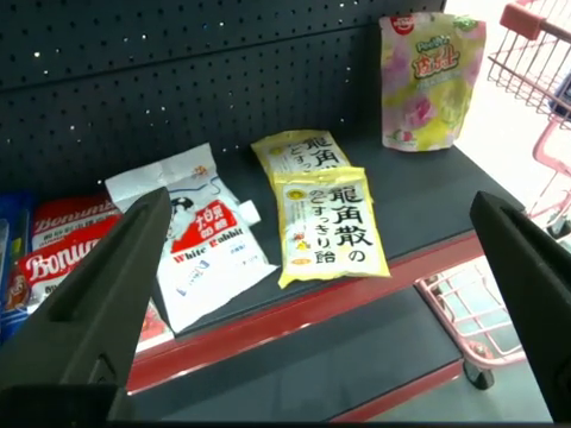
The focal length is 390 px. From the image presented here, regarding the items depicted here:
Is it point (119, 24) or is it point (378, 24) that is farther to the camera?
point (378, 24)

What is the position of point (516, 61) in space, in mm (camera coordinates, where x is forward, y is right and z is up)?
(572, 343, 227)

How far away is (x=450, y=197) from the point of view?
563 mm

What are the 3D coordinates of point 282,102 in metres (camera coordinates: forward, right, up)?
(0.613, -0.005, 0.173)

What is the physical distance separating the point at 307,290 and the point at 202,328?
0.410ft

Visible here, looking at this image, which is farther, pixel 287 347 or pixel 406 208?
pixel 287 347

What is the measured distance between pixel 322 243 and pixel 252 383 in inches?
16.86

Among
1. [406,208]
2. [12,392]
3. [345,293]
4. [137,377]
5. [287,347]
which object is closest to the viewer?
[12,392]

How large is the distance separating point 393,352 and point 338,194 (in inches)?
17.35

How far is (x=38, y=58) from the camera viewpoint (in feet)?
1.472

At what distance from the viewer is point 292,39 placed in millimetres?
548

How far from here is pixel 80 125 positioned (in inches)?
20.30

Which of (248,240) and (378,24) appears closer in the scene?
(248,240)

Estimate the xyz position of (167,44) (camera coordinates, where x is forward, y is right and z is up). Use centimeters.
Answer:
(49.0, -14.7, 21.1)

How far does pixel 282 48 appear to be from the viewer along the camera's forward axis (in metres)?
0.551

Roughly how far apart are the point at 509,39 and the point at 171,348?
2.057 feet

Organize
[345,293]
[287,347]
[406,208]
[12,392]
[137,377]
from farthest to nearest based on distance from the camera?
[287,347], [406,208], [345,293], [137,377], [12,392]

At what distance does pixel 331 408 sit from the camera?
28.93 inches

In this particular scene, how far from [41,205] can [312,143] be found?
15.99 inches

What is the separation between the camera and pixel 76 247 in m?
0.444

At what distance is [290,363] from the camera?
0.787 metres

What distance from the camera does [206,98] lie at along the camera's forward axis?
55.9cm

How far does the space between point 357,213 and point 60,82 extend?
0.399m
